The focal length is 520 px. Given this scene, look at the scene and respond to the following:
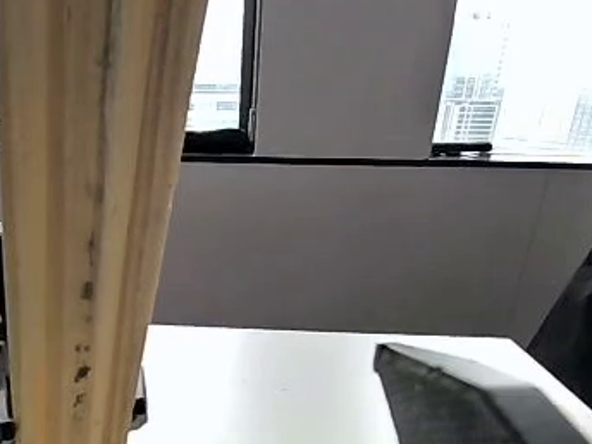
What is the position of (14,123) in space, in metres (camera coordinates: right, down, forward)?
(-0.066, -0.024, 0.121)

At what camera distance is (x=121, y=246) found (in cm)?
14.5

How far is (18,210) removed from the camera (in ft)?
0.430

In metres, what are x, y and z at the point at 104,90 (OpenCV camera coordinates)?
(-0.044, -0.030, 0.123)

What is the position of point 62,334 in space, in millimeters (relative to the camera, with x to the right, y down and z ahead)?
(-73, 34, 153)

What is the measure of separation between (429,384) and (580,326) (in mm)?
1099

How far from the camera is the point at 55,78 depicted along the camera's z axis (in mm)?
119

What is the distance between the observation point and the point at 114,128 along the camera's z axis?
128 millimetres

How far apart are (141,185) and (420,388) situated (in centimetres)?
8.8

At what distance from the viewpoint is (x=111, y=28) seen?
11.8 cm

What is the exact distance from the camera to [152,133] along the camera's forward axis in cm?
13.4

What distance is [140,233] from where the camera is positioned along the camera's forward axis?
145mm

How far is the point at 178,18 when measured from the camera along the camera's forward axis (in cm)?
12.4

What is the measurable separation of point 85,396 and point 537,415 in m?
0.147

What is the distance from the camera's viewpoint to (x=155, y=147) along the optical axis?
13.6 centimetres

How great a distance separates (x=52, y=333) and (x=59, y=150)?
60 mm
